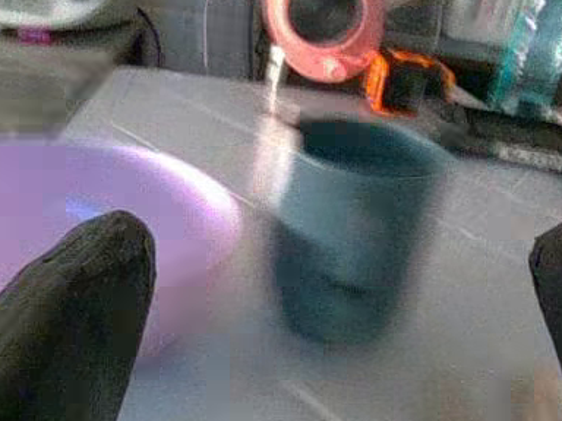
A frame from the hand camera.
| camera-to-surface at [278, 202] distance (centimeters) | 25.7 |
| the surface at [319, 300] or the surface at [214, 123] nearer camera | surface at [319, 300] |
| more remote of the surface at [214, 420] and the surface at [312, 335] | surface at [312, 335] |
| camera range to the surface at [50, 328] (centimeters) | 6.7 |
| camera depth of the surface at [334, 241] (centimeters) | 23.4 |
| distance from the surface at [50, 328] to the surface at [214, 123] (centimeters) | 49.4 |
